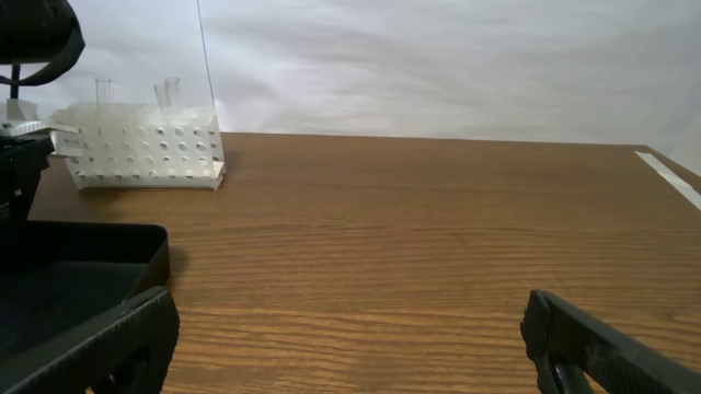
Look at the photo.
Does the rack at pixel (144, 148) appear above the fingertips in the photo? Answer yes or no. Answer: Yes.
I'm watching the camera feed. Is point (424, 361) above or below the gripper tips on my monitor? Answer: Below.
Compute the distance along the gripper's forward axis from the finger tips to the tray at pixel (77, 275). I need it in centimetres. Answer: Approx. 17.8 centimetres.
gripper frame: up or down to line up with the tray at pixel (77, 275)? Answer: Down.
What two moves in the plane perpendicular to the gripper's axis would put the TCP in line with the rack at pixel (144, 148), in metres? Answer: 0.254 metres left and 0.075 metres down.
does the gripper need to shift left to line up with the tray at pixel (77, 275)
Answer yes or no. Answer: Yes.
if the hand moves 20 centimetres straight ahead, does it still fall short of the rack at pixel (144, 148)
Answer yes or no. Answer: Yes.
